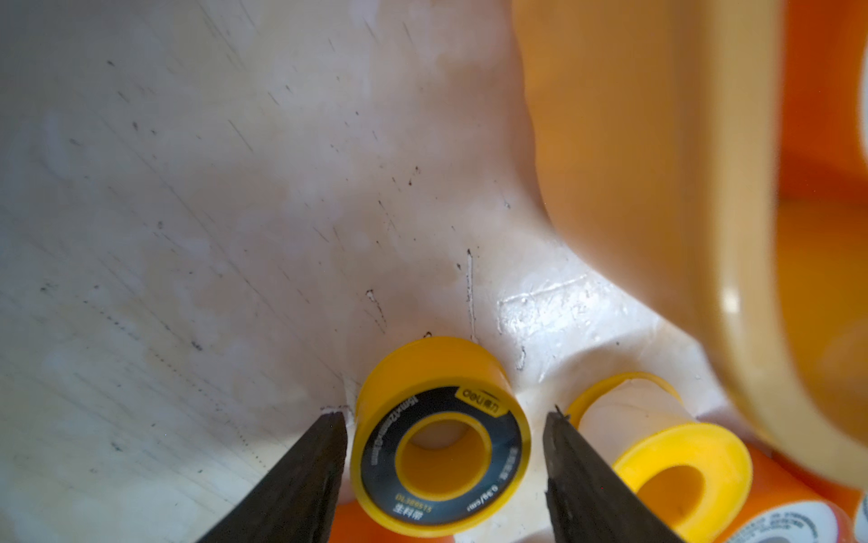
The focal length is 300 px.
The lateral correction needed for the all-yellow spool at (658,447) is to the right.
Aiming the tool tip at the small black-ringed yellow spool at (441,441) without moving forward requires 0.1 centimeters right and 0.4 centimeters down.
